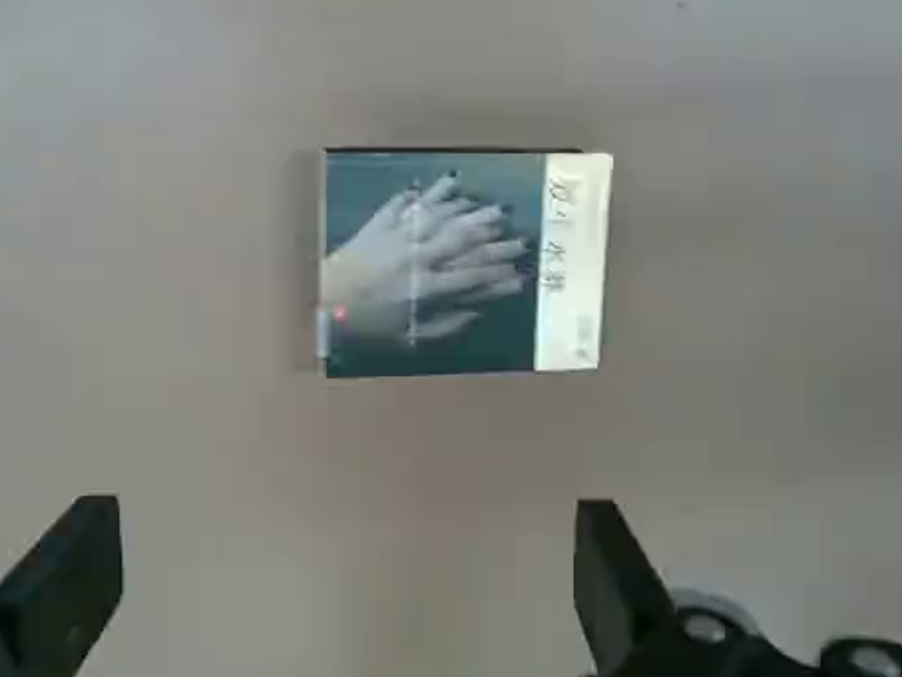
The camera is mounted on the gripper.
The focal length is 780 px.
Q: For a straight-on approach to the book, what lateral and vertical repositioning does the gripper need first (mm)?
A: 51 millimeters right, 1 millimeter up
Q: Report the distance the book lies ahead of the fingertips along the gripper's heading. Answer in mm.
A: 404 millimeters
